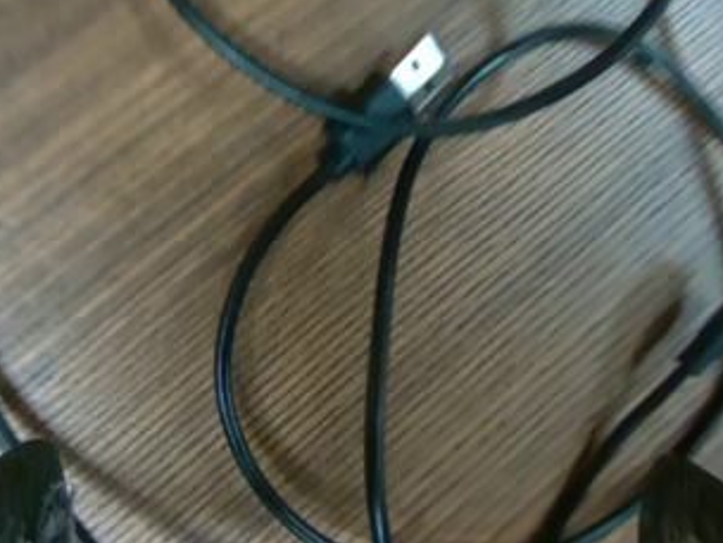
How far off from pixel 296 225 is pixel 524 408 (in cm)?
6.6

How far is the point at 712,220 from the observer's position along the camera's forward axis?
184mm

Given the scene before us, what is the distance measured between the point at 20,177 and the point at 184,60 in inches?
1.54

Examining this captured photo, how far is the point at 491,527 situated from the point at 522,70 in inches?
4.01

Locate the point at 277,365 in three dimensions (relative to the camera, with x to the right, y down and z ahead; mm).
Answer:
(-17, 19, 162)

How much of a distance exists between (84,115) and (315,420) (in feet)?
0.25

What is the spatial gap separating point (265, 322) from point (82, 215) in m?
0.04

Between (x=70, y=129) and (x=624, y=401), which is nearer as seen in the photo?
(x=70, y=129)

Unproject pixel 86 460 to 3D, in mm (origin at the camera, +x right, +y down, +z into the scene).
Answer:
(-54, 37, 154)

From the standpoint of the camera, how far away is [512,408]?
17.4cm

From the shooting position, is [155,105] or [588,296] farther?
[588,296]

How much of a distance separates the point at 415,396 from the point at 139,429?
57mm

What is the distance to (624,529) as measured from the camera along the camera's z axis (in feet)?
0.60

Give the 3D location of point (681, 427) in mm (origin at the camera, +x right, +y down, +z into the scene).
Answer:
(76, 37, 185)

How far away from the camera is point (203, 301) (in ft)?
0.52

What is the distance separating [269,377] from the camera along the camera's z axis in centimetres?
16.1

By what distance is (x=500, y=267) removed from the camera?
0.564 feet

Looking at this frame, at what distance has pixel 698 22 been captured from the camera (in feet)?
0.59

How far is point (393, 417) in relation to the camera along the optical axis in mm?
168

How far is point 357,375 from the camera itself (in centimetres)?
16.6
